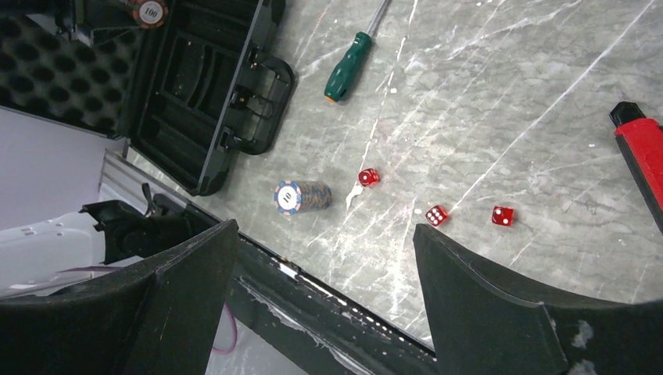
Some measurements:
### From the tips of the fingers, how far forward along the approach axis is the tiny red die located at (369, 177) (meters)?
Approx. 0.181 meters.

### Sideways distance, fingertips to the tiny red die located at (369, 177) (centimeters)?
Maybe 4.2 centimeters to the right.

